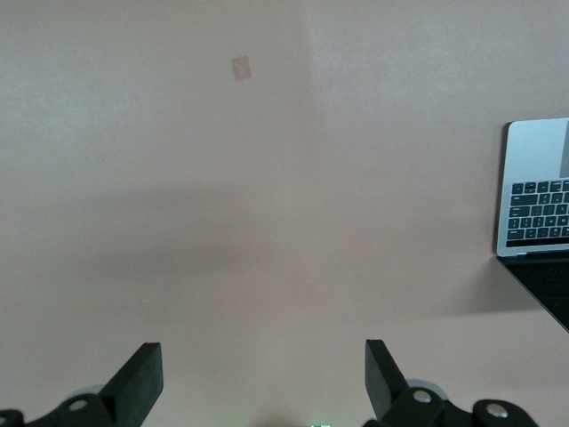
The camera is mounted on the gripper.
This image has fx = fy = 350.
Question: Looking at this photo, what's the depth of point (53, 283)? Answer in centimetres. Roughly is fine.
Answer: approximately 58 centimetres

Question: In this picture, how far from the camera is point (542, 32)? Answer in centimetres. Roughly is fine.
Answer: approximately 47 centimetres

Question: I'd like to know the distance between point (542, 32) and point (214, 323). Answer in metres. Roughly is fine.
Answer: approximately 0.65 metres

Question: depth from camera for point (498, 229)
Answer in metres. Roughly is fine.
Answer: approximately 0.54 metres

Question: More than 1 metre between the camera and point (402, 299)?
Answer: no

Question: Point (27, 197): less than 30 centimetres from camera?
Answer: no

